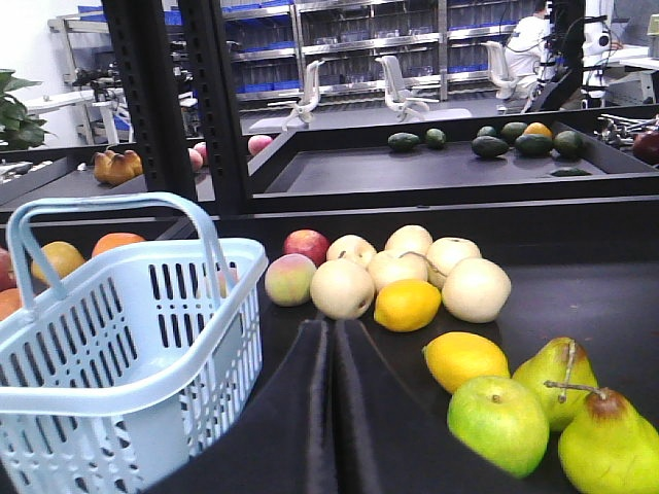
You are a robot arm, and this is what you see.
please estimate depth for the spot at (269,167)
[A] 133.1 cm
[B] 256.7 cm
[A] 133.1 cm
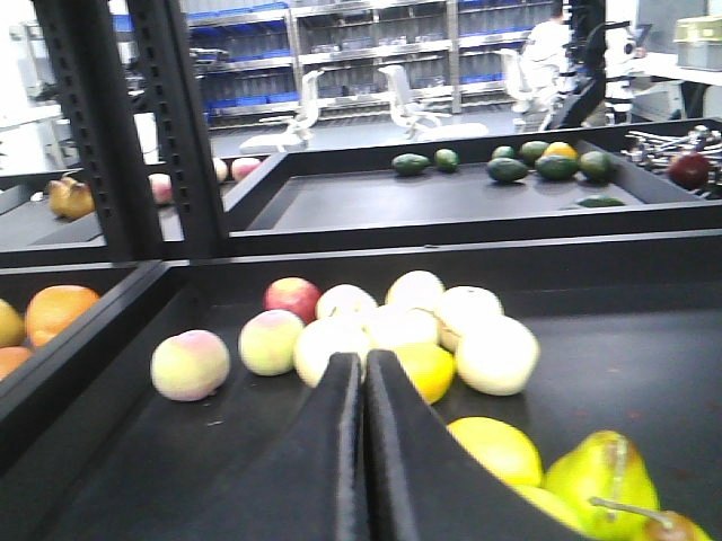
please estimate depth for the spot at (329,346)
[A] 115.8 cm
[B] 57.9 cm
[B] 57.9 cm
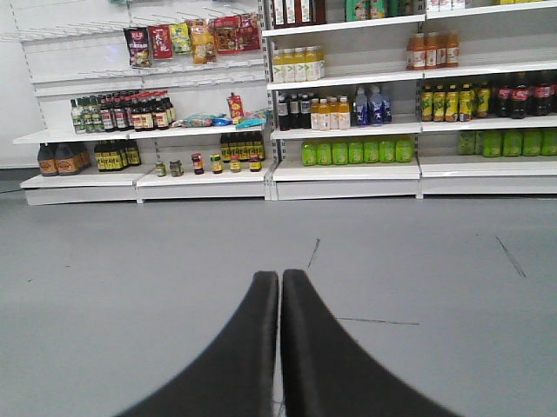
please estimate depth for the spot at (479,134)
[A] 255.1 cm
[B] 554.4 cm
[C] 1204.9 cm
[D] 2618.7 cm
[A] 255.1 cm
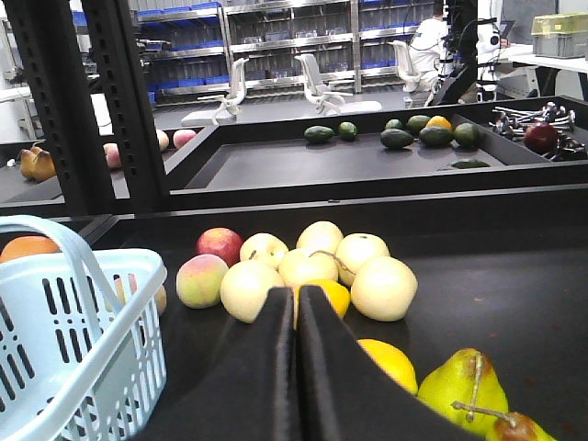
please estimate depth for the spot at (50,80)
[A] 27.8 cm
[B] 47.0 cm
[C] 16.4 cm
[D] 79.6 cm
[D] 79.6 cm
